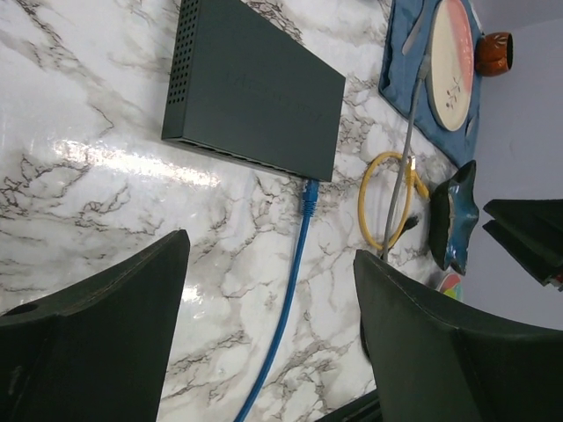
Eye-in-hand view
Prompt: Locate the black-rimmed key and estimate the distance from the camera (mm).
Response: No black-rimmed key visible.

Prompt: What's the spatial distance between the spot at pixel 285,309 and the spot at pixel 272,214? Measure in mm.
Response: 92 millimeters.

Prompt: Locate the blue plug with one point.
Response: 309,195

Prompt: What distance is the spot at pixel 208,258 from the camera at? Measure in mm.
Response: 255 millimeters.

